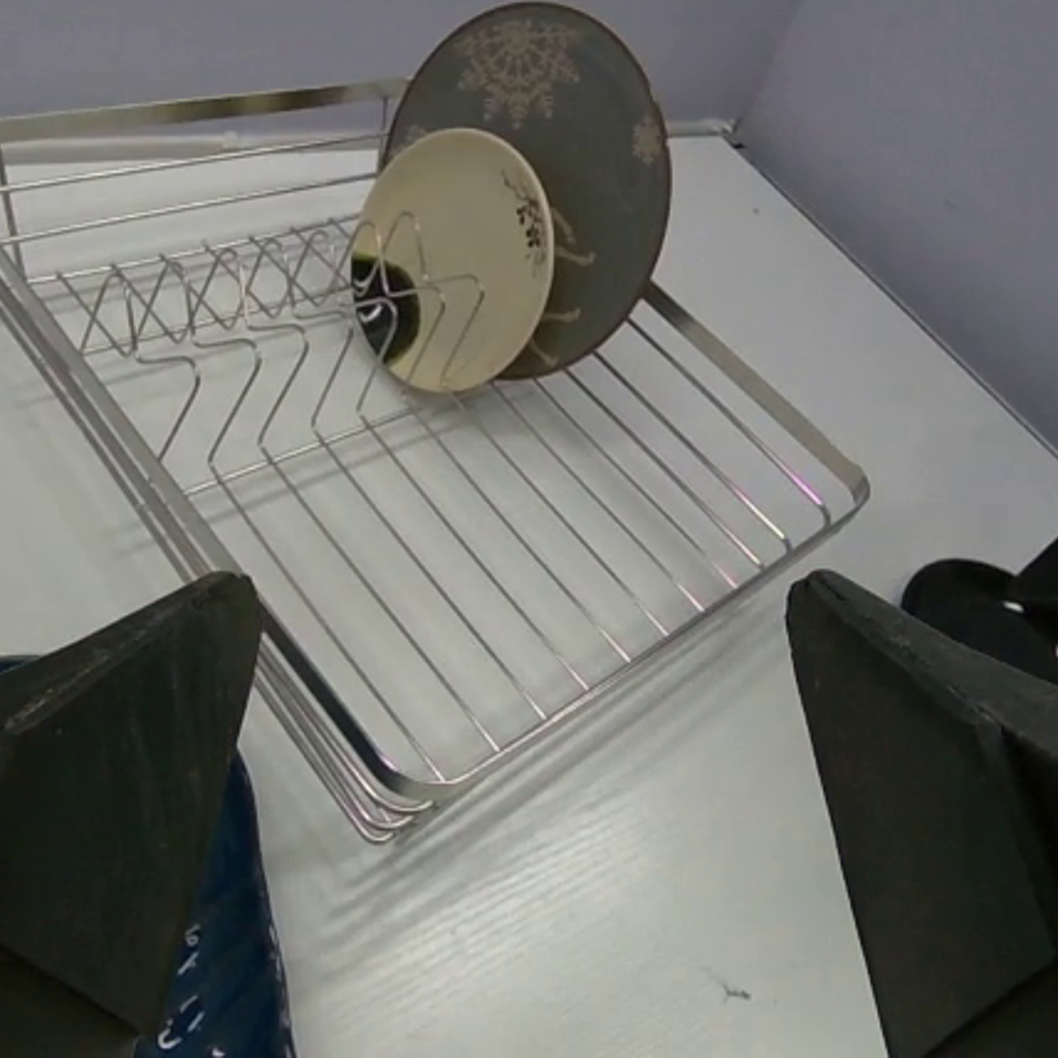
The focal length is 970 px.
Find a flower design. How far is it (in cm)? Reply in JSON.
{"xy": [517, 58], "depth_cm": 55.2}
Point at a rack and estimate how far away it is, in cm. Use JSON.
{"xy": [468, 562], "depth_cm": 52.4}
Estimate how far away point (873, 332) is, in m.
0.828
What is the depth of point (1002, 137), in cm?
83.4
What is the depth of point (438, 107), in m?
0.586
